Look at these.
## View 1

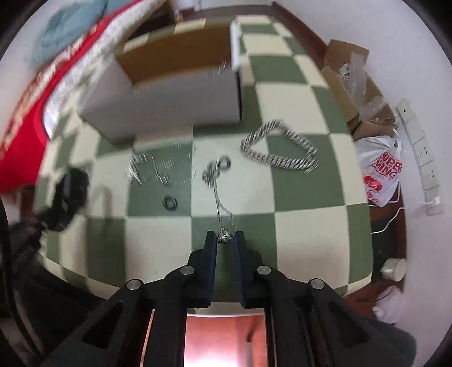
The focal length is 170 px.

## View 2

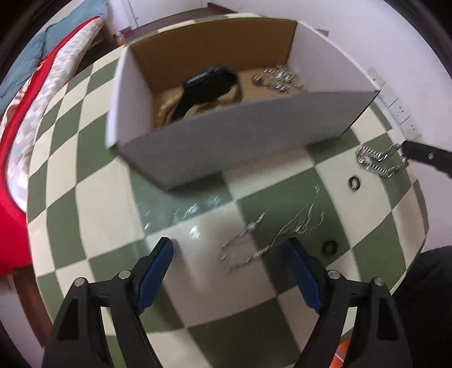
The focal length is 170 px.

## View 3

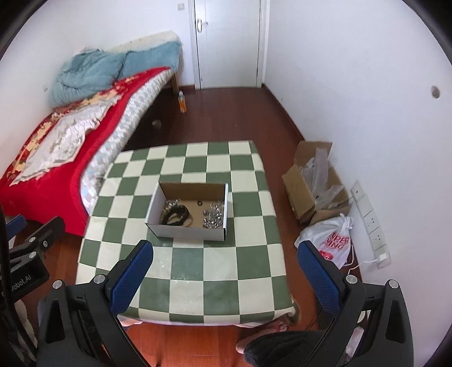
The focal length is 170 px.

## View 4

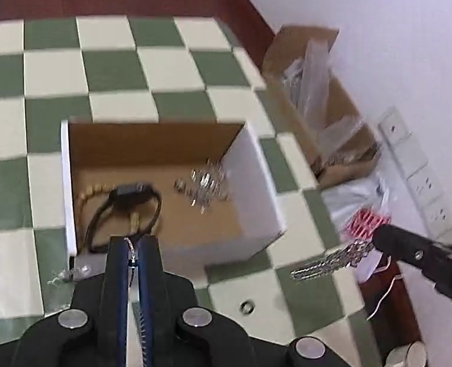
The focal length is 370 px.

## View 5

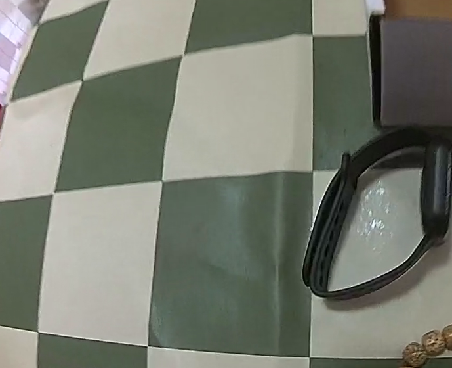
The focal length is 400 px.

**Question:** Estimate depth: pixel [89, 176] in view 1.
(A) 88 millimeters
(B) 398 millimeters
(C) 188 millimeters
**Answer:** C

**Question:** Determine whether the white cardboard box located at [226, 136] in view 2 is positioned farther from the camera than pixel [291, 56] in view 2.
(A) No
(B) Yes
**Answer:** A

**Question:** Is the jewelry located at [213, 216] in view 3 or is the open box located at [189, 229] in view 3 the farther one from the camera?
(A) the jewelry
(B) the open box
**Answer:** A

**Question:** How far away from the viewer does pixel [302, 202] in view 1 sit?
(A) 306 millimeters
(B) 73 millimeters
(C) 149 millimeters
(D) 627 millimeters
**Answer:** C

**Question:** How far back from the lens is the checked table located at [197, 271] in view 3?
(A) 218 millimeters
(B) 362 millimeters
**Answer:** B

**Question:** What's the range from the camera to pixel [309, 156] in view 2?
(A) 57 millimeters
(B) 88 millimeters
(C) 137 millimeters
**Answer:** C

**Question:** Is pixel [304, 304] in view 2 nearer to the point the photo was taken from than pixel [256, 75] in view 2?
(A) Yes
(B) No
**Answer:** A

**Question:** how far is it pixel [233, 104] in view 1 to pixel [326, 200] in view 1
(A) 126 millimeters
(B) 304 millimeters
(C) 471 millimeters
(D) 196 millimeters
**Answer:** A

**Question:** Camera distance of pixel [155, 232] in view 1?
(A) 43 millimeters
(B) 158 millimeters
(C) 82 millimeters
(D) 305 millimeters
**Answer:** B

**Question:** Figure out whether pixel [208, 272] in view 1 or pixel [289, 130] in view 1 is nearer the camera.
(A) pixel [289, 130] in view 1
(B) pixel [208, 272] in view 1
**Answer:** B

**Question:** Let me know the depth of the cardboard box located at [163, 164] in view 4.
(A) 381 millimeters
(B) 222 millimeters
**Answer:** A

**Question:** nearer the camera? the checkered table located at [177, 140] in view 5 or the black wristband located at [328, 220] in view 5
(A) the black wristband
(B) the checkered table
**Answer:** A

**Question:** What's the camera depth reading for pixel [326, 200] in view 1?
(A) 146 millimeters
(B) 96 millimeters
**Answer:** A

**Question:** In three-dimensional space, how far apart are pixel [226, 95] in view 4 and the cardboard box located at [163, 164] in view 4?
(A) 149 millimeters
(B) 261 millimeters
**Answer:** A

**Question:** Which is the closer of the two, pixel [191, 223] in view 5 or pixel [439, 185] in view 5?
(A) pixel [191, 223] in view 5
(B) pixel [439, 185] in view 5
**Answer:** B

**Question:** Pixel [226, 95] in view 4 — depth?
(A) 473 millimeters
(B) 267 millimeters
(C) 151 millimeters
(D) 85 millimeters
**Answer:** A

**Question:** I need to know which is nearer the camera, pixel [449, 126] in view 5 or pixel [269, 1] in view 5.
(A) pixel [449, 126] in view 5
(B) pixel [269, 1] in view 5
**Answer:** A

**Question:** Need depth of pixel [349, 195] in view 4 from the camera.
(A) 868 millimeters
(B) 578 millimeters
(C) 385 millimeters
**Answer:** A

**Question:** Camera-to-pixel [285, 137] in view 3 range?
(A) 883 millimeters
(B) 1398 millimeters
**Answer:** B

